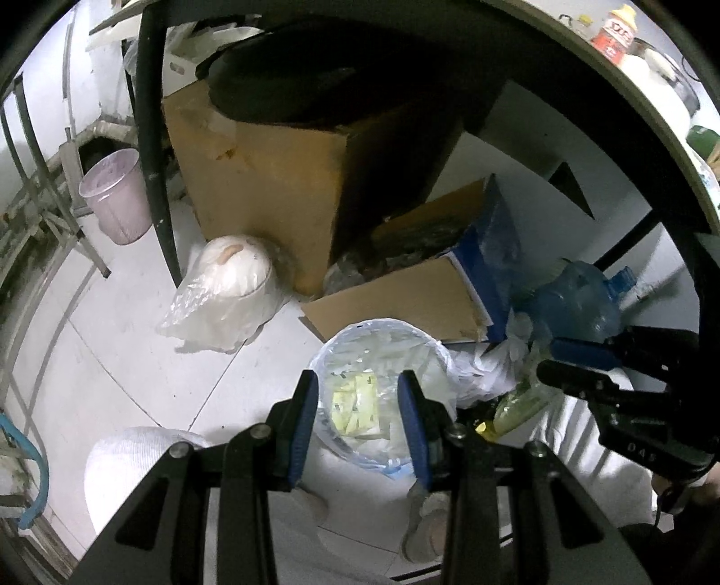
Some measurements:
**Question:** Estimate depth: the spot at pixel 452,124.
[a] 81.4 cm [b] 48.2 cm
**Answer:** [b] 48.2 cm

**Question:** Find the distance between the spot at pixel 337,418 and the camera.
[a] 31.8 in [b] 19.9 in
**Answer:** [b] 19.9 in

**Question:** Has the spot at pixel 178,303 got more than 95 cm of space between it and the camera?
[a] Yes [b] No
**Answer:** [b] No

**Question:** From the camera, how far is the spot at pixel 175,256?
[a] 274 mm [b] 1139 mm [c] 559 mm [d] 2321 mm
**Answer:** [c] 559 mm

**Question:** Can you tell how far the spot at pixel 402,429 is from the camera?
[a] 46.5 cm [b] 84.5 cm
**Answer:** [a] 46.5 cm

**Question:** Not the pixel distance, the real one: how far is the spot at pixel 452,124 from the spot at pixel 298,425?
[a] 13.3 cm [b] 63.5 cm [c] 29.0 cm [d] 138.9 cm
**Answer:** [b] 63.5 cm

